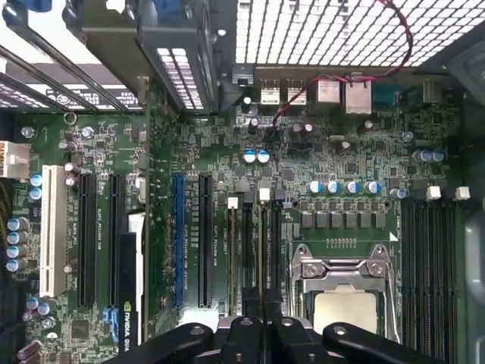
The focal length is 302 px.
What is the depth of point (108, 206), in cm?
20.9
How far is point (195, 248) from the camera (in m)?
0.211
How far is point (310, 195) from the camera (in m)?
0.214
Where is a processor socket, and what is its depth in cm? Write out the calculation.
Location: (346, 303)
Edges: (314, 309), (375, 309)
Span in the image = 375 - 314 = 61 px
Physical span ≈ 4.3 cm
Depth = focal length * physical span / span in the image = 302 * 4.3 / 61 = 21.3 cm
